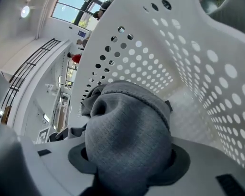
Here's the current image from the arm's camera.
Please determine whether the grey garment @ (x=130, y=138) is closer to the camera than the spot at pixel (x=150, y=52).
yes
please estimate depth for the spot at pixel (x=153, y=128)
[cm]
I'd estimate 5.8 cm.
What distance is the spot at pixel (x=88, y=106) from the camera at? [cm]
Roughly 13.9 cm.
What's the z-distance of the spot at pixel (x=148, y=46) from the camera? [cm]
It's 11.1 cm away.
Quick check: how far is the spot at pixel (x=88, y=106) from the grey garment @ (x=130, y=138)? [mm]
They're about 112 mm apart.
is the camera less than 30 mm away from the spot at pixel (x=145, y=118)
no
